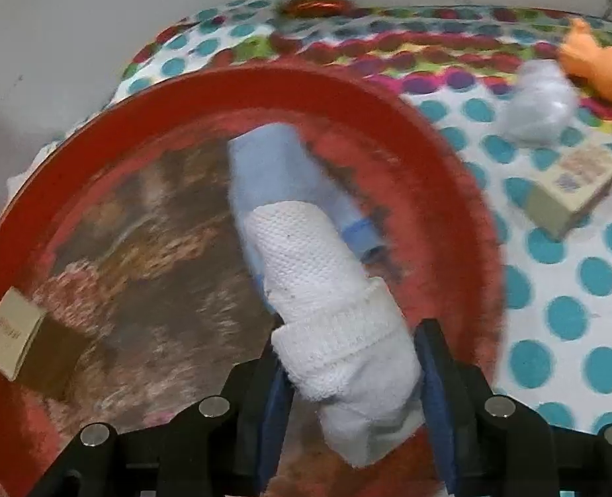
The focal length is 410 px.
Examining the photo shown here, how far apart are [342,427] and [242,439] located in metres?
0.031

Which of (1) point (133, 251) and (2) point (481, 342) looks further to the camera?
(1) point (133, 251)

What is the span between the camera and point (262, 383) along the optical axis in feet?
0.299

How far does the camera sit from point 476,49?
0.982ft

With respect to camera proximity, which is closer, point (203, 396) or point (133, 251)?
point (203, 396)

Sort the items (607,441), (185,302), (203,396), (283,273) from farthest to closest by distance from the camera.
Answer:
(185,302)
(203,396)
(283,273)
(607,441)

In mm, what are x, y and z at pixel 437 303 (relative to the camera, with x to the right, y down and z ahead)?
(64, 28, 191)

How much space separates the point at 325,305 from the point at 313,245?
0.58 inches

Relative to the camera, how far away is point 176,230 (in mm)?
251

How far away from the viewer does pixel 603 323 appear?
0.541 ft

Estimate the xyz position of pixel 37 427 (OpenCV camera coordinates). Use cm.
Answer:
(-16.8, 11.0, 19.3)

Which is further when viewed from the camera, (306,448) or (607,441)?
(306,448)

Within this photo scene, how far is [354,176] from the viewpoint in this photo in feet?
0.805

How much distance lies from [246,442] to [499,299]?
0.387ft

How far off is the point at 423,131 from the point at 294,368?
159 mm

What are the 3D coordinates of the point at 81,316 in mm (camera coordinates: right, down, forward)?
(-145, 44, 231)

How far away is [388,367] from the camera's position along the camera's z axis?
9.4 centimetres

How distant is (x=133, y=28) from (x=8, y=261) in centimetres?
34.2

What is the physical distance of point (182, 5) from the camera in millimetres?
402

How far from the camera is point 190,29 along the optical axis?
13.83 inches

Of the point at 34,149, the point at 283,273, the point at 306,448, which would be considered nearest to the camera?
the point at 283,273

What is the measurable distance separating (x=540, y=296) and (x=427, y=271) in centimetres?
6.1

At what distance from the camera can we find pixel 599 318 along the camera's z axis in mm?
166
